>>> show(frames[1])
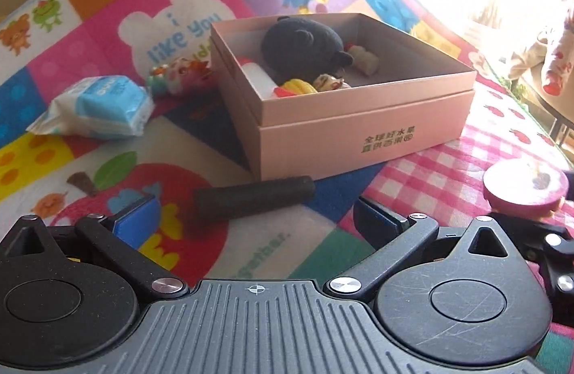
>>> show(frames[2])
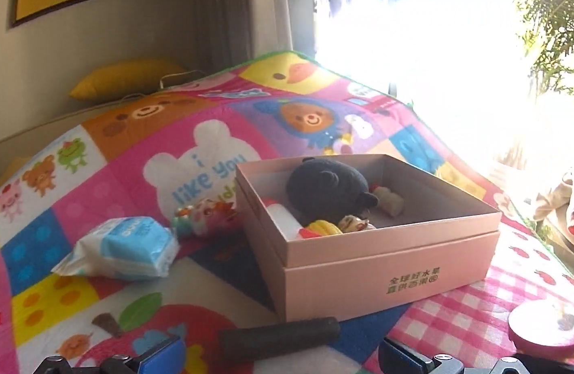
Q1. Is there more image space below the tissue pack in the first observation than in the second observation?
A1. yes

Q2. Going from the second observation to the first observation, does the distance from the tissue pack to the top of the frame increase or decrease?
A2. decrease

